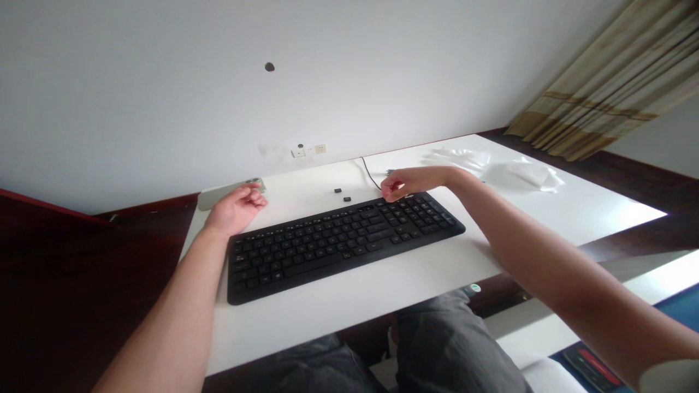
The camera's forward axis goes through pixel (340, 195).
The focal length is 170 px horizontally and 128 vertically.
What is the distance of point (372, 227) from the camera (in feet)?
1.041

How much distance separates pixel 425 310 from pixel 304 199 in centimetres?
41.9

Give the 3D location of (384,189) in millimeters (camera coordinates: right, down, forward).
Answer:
(97, -18, 370)

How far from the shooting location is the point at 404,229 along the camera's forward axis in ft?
1.024

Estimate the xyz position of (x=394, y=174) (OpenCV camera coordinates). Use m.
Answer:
(0.109, -0.056, 0.340)

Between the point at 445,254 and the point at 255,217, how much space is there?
1.250 feet

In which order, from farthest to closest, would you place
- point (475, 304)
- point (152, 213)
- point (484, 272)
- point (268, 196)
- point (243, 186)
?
point (152, 213), point (475, 304), point (268, 196), point (243, 186), point (484, 272)

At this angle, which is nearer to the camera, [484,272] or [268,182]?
[484,272]

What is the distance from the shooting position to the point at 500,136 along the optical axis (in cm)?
177.6

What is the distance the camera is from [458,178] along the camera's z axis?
26.3cm

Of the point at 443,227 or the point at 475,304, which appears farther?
the point at 475,304

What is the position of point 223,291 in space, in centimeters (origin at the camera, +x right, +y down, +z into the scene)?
(-18.5, 20.0, 26.5)

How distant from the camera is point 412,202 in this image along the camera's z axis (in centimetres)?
35.5

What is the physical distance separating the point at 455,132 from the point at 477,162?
142.7cm

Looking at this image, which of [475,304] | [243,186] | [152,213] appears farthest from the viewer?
[152,213]

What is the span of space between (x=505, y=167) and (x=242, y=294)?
2.184 ft

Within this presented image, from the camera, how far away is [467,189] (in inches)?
10.30

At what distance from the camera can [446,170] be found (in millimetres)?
271

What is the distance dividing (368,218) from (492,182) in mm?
358

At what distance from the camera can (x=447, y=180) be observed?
27.5cm

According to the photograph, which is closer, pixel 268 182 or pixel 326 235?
pixel 326 235

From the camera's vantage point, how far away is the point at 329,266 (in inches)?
10.91

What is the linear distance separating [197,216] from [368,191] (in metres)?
0.407
